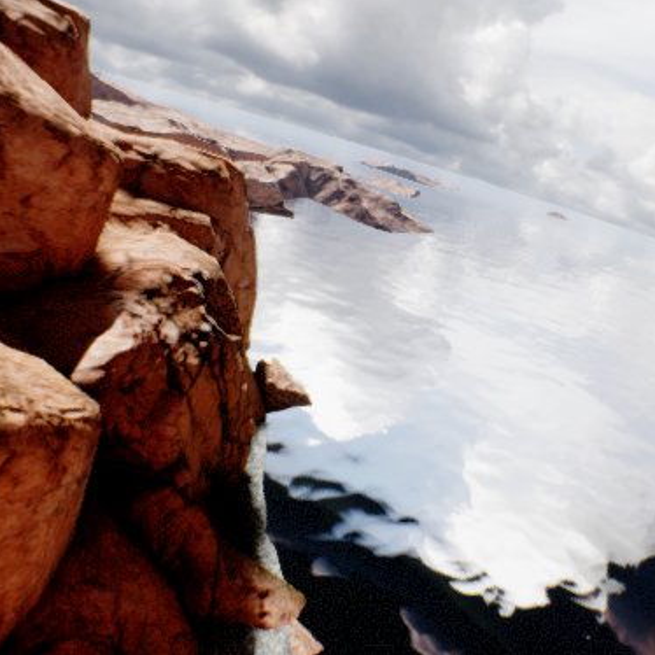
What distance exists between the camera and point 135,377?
28966 mm

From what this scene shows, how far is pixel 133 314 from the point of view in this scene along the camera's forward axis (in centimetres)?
3056

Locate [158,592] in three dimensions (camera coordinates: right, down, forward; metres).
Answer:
(-7.41, 11.98, 28.25)

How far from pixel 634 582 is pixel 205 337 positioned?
37.0 meters

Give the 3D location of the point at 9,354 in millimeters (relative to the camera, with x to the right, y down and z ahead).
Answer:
(-12029, 909, 23866)

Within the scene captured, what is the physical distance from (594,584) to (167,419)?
33073 millimetres

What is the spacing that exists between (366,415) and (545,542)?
775 inches

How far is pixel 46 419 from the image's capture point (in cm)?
2238

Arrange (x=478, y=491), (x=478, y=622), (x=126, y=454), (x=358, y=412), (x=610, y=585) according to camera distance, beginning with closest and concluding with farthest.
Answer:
(x=126, y=454)
(x=478, y=622)
(x=610, y=585)
(x=478, y=491)
(x=358, y=412)

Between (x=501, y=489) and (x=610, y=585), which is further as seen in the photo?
(x=501, y=489)

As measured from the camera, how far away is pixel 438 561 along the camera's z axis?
40.0 m

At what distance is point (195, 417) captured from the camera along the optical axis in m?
33.0

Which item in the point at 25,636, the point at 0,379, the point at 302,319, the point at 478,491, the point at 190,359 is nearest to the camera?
the point at 0,379

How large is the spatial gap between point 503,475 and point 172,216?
37204mm

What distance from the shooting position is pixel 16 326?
29.1 meters

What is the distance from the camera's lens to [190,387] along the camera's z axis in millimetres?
32060

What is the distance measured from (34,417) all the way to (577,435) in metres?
57.3

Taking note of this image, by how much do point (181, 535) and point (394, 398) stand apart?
1305 inches

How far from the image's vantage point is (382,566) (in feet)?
126

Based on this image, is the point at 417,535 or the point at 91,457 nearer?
the point at 91,457

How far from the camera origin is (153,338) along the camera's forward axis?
30679mm

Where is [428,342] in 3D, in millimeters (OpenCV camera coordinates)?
(14644, 1997, 78729)

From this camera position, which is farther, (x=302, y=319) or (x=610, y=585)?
(x=302, y=319)
